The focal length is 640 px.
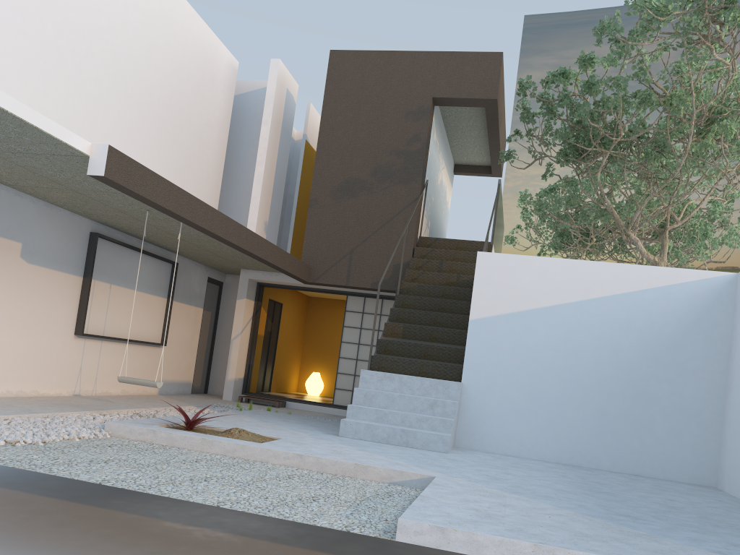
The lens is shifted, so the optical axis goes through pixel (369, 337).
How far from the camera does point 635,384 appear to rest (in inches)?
269

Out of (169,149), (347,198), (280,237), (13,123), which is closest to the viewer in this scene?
(13,123)

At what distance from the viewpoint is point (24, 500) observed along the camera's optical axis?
5.46 metres

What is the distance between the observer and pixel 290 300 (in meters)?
12.6

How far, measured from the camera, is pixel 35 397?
7.23 m

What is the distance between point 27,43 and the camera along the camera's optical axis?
661cm

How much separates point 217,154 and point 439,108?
3772 mm

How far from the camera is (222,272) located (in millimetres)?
11332

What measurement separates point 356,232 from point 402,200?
2.82 ft

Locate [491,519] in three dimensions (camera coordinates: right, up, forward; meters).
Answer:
(0.67, -1.01, 3.52)

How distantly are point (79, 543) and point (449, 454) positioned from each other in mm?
3404

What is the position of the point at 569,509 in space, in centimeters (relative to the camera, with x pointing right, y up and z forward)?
(131, -112, 418)

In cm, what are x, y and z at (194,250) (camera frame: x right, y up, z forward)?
(-255, 127, 924)

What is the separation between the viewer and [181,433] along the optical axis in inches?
210

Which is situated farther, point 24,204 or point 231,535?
point 24,204

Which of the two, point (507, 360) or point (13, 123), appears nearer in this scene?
point (13, 123)

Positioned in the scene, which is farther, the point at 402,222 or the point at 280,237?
the point at 280,237

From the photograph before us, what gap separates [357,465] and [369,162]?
620 centimetres

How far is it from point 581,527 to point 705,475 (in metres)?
3.75

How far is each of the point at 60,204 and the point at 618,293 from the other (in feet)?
20.6

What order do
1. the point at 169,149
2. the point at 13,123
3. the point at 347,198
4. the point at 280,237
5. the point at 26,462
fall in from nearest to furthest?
the point at 26,462
the point at 13,123
the point at 169,149
the point at 347,198
the point at 280,237

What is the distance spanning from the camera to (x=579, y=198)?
33.0 ft

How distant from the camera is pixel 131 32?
819 cm
